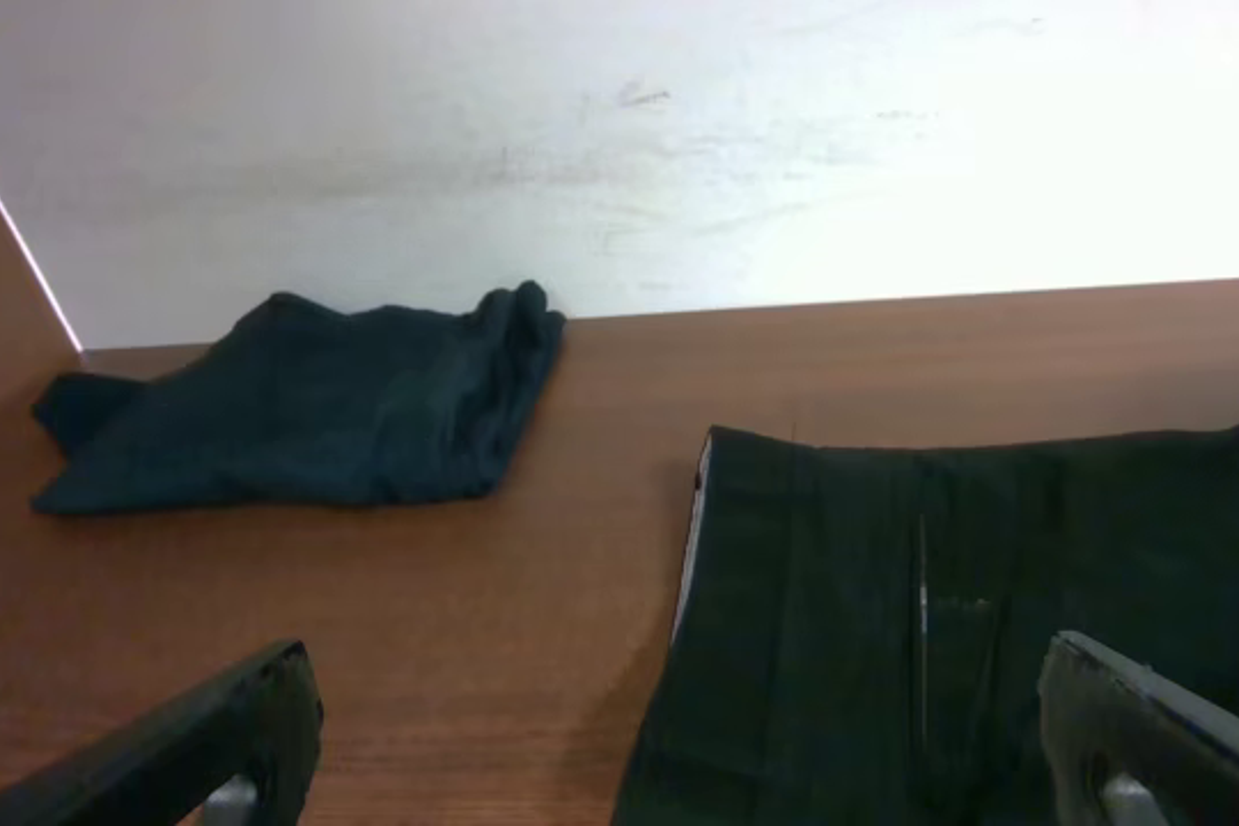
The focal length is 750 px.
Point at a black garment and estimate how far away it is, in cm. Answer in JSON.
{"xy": [338, 409], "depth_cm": 47.7}
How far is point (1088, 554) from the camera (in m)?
0.339
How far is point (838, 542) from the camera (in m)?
0.354
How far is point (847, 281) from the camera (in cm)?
61.3
